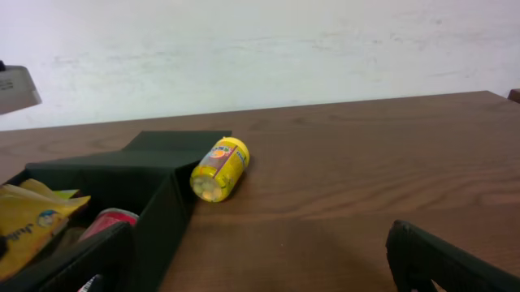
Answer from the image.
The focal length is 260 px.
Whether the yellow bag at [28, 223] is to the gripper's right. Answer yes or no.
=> No
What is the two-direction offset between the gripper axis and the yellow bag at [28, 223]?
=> Left: 0.195 m, down: 0.082 m
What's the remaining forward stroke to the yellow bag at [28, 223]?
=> 0.101 m
